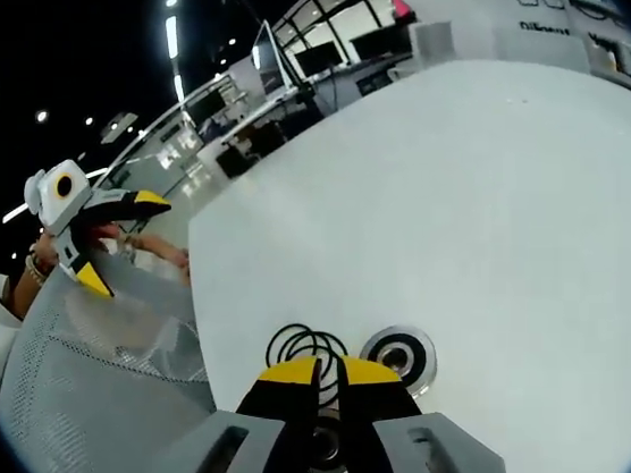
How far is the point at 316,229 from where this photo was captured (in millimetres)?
251

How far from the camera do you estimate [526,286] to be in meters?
0.10

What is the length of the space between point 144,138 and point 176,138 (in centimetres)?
69.9

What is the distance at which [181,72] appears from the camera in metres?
3.05

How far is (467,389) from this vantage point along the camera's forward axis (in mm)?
88

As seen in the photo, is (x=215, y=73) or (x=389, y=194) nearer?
(x=389, y=194)

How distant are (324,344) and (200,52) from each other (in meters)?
4.67

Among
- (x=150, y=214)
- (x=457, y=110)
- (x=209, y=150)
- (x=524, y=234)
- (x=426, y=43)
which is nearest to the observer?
(x=524, y=234)

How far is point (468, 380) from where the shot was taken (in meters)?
0.09

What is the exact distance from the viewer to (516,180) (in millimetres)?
163

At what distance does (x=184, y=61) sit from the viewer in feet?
9.29

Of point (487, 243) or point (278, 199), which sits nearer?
point (487, 243)

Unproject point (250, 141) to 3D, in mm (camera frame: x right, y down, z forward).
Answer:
(-1123, -1614, 3752)

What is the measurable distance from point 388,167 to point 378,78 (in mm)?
2016

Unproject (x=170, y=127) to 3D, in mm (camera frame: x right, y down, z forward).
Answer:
(-2798, -2072, 3646)

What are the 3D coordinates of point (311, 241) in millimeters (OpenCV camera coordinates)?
(-4, 5, 241)

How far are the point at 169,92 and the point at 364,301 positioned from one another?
16.502 feet

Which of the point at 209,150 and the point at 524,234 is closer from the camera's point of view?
the point at 524,234

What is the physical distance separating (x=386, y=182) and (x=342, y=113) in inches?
16.68

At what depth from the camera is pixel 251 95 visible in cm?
390.1

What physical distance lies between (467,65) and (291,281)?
0.96m

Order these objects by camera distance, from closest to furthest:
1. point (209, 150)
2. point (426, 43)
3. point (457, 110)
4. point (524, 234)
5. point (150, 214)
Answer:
point (524, 234), point (150, 214), point (457, 110), point (426, 43), point (209, 150)

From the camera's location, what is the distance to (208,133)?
3337mm
